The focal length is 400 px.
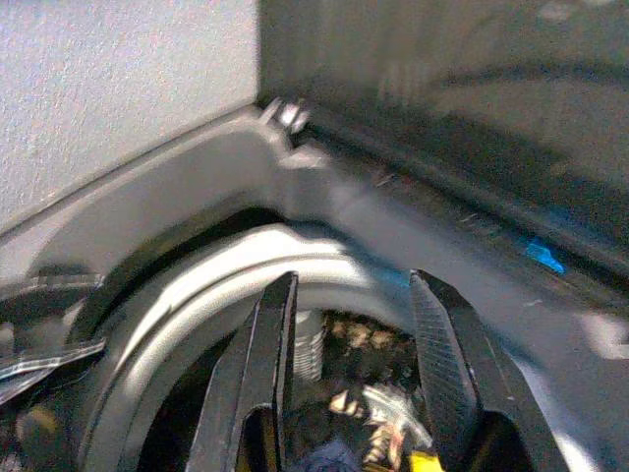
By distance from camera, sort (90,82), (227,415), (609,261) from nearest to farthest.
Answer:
(227,415) < (609,261) < (90,82)

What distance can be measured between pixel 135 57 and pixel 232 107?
0.303 feet

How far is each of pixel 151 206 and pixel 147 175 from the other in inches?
1.11

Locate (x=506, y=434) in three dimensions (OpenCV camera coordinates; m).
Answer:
(0.031, 0.033, 0.065)

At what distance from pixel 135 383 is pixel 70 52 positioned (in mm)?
265

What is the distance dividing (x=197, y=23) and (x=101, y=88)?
0.10 meters

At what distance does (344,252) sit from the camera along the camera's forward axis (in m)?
0.37

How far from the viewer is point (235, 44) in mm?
352

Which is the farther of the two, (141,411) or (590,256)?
(141,411)

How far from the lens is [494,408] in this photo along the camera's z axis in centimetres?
6.6

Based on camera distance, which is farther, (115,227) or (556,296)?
(115,227)

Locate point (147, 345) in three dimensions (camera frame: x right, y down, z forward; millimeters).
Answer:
(-145, 99, 344)

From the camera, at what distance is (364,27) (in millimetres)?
285

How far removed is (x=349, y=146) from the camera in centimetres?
33.6

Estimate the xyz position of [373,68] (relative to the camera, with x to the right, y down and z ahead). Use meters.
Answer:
(0.043, -0.120, 0.292)

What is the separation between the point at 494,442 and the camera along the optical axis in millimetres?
67

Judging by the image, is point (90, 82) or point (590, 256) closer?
point (590, 256)

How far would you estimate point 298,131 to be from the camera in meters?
0.37

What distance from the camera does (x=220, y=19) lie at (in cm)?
33.6

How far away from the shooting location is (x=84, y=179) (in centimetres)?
31.6

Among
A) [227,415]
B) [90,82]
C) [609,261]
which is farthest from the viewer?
[90,82]

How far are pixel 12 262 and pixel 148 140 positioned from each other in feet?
0.45

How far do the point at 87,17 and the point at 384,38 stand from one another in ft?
0.69
